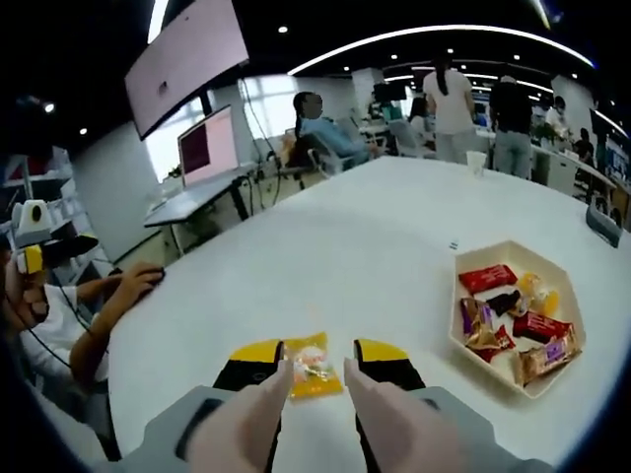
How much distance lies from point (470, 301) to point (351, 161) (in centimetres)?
165.6

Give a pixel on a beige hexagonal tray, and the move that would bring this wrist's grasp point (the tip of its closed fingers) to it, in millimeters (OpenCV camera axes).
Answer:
(462,292), offset (160, 2, 74)

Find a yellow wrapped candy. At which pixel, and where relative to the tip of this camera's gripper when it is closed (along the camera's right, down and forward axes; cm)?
(315, 369), offset (-1.5, 6.0, 4.0)

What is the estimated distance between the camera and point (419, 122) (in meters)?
1.60

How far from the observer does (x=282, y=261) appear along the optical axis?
1.155 ft

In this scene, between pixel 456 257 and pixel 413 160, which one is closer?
pixel 456 257

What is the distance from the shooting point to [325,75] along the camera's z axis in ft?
14.60

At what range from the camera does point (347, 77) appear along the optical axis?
478.0 cm

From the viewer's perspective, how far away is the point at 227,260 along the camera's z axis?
1.293ft

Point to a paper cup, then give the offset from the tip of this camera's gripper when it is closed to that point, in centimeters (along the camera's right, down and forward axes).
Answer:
(476, 163), offset (49.0, -31.4, 36.0)

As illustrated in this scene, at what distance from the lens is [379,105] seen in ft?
10.64

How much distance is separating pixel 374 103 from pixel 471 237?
13.996 ft

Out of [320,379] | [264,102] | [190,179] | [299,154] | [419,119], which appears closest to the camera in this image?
[320,379]

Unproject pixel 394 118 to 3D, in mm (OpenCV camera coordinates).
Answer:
(1308, -2173, 2970)

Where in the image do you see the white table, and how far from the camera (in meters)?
(335, 246), 0.357 meters

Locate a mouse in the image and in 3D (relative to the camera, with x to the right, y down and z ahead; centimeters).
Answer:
(158,278), at (-37.1, 7.9, 37.2)

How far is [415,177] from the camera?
582mm

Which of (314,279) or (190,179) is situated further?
(190,179)

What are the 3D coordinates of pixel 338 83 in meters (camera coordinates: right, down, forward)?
(0.568, -4.705, 4.750)

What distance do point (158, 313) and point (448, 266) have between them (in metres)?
0.49

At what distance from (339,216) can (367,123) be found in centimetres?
405.8

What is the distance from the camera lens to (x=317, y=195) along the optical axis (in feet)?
1.95
